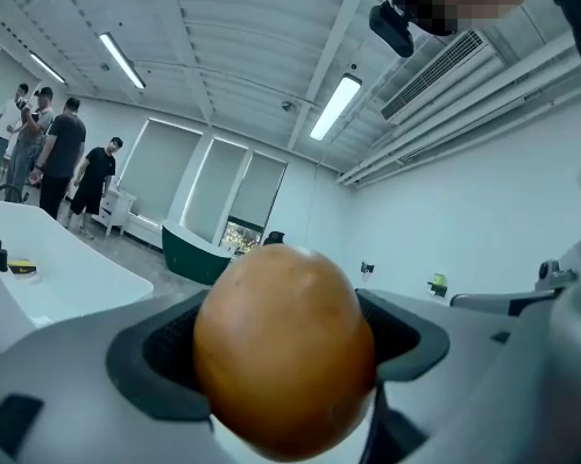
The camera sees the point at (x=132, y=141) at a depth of 9 feet.
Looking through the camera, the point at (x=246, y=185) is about 11 feet away.
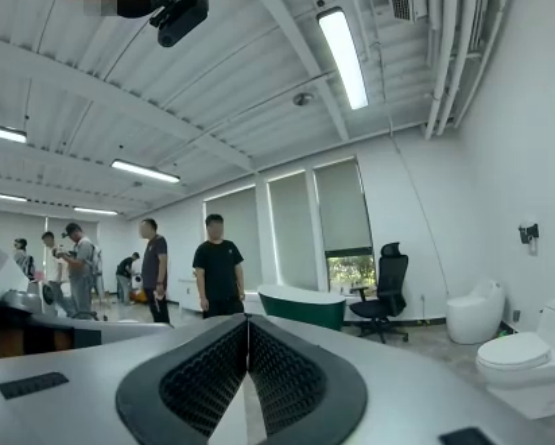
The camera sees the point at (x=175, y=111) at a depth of 7 feet.
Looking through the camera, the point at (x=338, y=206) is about 11 feet away.
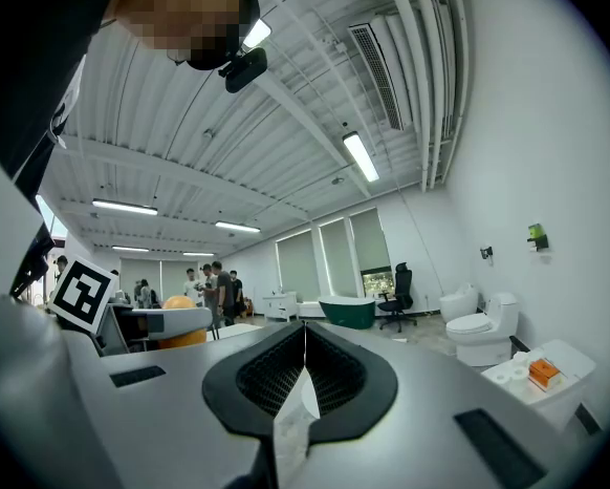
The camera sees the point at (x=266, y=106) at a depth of 4 feet.
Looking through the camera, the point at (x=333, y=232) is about 14 feet away.
